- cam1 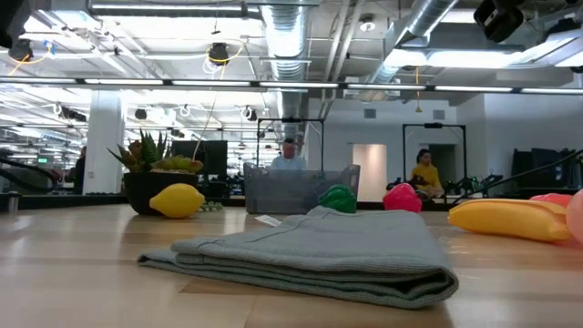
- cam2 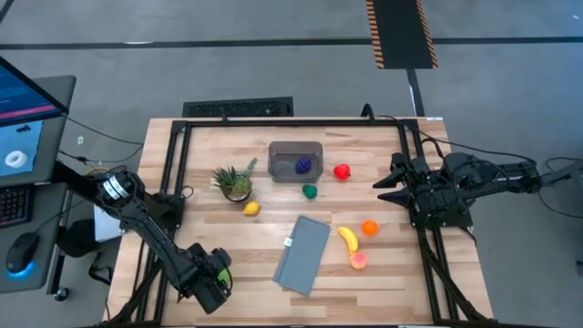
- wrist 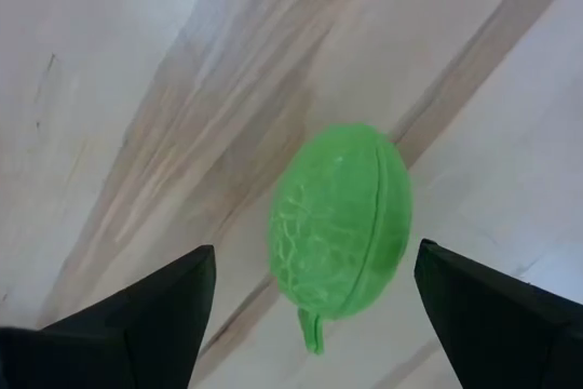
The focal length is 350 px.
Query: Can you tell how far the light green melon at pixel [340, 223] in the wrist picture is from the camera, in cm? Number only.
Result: 10.5
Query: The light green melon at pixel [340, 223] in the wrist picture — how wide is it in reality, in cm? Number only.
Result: 5.8
